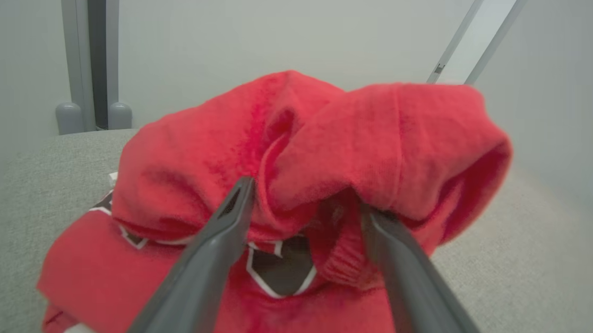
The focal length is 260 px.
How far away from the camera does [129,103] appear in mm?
521

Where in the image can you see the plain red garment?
[314, 137]

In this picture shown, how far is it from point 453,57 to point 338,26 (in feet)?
1.721

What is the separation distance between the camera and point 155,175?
0.108 meters

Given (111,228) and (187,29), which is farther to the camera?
(187,29)

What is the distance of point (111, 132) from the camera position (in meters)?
0.280

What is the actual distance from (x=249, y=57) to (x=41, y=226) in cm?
51.3

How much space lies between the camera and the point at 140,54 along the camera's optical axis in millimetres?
479

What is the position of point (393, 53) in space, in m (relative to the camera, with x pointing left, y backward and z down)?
(-0.307, -0.813, -0.357)

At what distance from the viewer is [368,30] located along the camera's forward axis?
70.6cm

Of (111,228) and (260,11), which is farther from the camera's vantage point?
(260,11)

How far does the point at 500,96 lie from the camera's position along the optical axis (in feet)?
2.538

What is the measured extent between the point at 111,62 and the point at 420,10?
804 millimetres

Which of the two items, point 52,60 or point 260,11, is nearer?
point 52,60

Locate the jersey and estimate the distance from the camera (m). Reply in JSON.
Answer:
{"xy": [92, 269], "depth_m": 0.102}

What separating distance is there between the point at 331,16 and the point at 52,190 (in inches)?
24.85

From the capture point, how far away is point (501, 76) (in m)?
0.767

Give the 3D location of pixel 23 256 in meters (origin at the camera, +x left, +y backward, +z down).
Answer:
(0.157, -0.146, 0.052)

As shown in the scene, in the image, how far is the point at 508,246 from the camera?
0.859 feet
